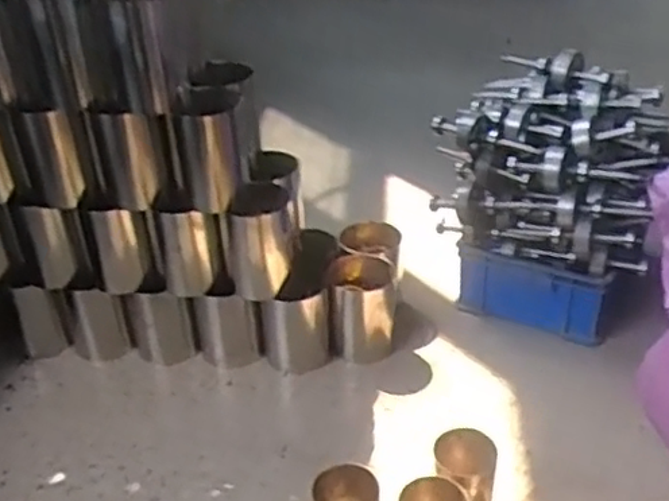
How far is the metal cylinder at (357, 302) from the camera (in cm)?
140.3
